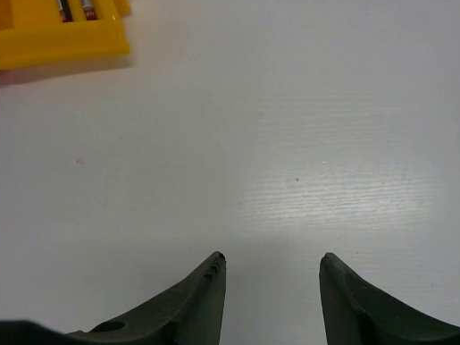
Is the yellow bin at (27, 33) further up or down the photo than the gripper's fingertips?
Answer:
up
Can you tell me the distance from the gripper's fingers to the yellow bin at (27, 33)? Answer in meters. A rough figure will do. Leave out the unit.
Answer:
0.28
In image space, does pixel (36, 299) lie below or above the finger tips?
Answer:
below
